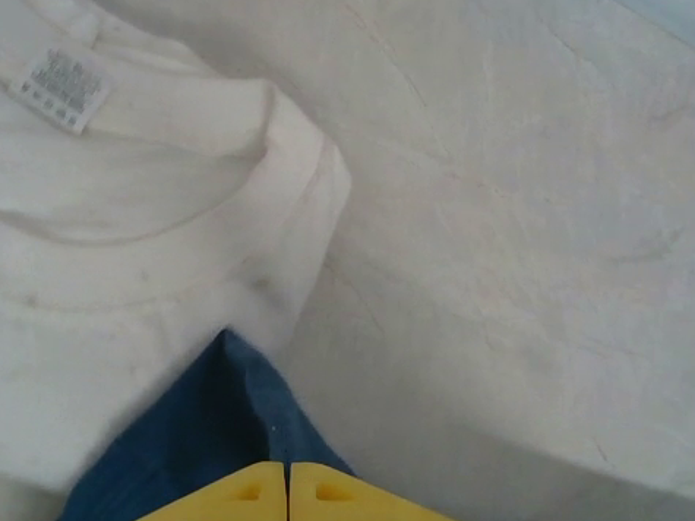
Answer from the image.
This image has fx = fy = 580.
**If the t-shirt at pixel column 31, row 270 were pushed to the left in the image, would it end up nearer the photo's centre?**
no

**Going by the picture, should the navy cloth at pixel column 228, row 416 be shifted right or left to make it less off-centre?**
right

